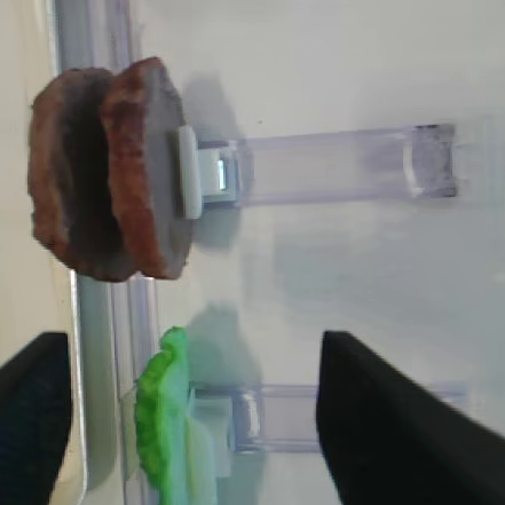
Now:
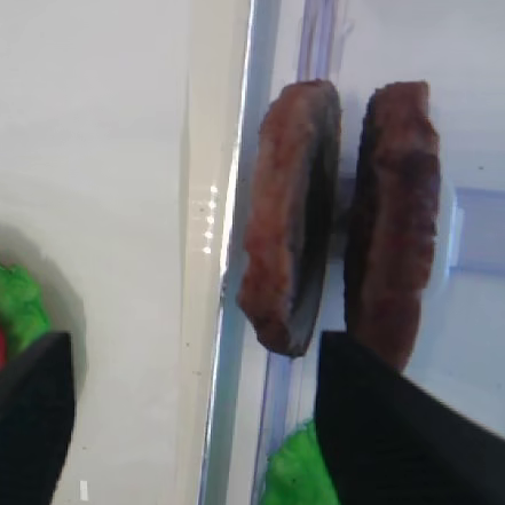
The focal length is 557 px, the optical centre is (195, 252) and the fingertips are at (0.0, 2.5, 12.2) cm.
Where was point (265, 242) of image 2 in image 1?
[38, 184]
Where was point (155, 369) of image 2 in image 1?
[39, 327]
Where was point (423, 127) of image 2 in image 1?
[133, 86]
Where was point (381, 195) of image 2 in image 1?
[107, 137]
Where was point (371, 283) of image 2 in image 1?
[114, 201]
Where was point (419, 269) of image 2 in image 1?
[138, 184]
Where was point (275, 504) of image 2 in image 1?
[144, 415]
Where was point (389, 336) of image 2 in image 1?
[138, 239]
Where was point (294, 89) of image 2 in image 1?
[60, 75]
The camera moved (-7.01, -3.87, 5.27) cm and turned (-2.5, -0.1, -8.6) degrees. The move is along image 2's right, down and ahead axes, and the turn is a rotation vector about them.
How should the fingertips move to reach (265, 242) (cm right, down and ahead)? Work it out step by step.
Match in image 1: (38, 184)
Lens distortion: small
Without the rotation = (38, 184) rotated by (2.5, 0.1, 8.6) degrees = (52, 136)
Shift in x = 52 - 265 = -213 px
Pixels from centre = 52 - 195 = -143 px
Depth = (focal length * move right - pixels from centre * move ahead) / shift = (557 * (-7.01) - (-143) * 5.27) / (-213) = (-3904.57 - (-753.61)) / (-213) = -3150.96 / (-213) = 14.8 cm
Right of the camera = (x - centre x) * depth / focal length = (265 - 195) * 14.8 / 557 = 1.9 cm
Down from the camera = (y - centre y) * depth / focal length = (242 - 252) * 14.8 / 557 = -0.3 cm
From the fingertips = (right, down, depth) - fingertips = (1.9, -0.3, 14.8) - (0.0, 2.5, 12.2) = (1.9, -2.8, 2.6) cm
Is that point where the fingertips would close? no
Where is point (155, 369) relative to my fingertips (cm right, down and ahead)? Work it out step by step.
Match in image 1: (39, 327)
Lens distortion: small
Without the rotation = (39, 327) rotated by (2.5, 0.1, 8.6) degrees = (33, 279)
Shift in x = 33 - 155 = -122 px
Pixels from centre = 33 - 195 = -162 px
Depth = (focal length * move right - pixels from centre * move ahead) / shift = (557 * (-7.01) - (-162) * 5.27) / (-122) = (-3904.57 - (-853.74)) / (-122) = -3050.83 / (-122) = 25.0 cm
Right of the camera = (x - centre x) * depth / focal length = (155 - 195) * 25.0 / 557 = -1.8 cm
Down from the camera = (y - centre y) * depth / focal length = (369 - 252) * 25.0 / 557 = 5.3 cm
From the fingertips = (right, down, depth) - fingertips = (-1.8, 5.3, 25.0) - (0.0, 2.5, 12.2) = (-1.8, 2.8, 12.8) cm
Is that point where the fingertips would close? no
